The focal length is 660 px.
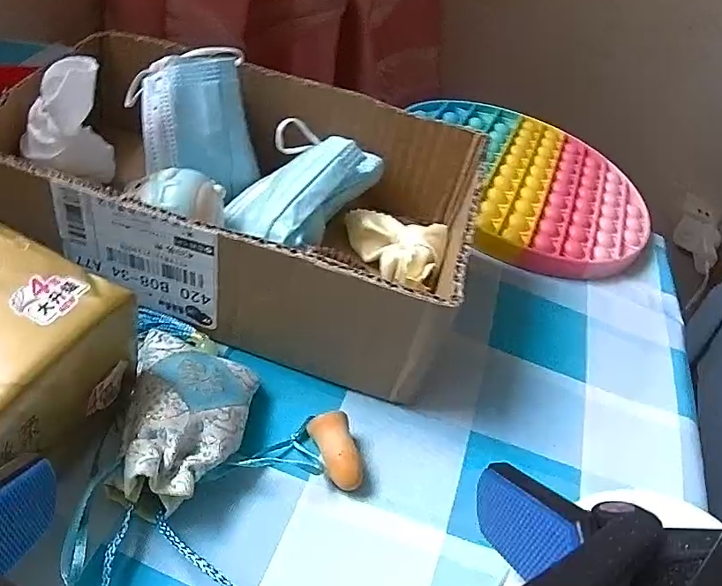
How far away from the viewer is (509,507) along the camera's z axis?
0.13m

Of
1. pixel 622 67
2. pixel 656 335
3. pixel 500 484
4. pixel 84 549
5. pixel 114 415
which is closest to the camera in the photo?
pixel 500 484

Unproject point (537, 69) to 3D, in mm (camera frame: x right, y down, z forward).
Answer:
(307, -378, 1049)

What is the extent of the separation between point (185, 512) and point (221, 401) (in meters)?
0.04

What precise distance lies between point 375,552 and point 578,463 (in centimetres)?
10.9

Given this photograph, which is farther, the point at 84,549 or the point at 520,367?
the point at 520,367

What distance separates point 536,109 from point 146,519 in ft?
3.41

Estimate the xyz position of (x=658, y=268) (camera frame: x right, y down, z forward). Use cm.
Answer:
(20.8, -1.8, 42.5)

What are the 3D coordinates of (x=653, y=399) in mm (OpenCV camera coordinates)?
(157, 55, 323)

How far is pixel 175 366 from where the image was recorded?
0.24 m

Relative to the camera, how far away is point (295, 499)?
0.23 m

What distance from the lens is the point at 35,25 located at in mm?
524

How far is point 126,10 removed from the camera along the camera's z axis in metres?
0.60

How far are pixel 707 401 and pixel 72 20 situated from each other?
39.03 inches

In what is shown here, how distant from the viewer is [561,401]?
307mm

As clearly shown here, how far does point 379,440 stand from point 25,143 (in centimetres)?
21.8

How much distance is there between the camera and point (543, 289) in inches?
14.68

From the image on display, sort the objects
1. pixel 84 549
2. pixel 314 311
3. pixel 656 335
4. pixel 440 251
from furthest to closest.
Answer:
pixel 656 335 > pixel 440 251 > pixel 314 311 > pixel 84 549

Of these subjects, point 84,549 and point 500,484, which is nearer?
point 500,484

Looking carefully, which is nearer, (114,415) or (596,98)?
(114,415)

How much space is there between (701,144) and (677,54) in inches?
6.64

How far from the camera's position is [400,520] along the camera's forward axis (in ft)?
0.78

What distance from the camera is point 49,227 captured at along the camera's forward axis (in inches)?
10.27
